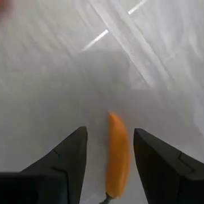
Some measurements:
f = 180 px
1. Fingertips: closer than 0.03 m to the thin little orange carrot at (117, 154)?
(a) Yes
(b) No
a
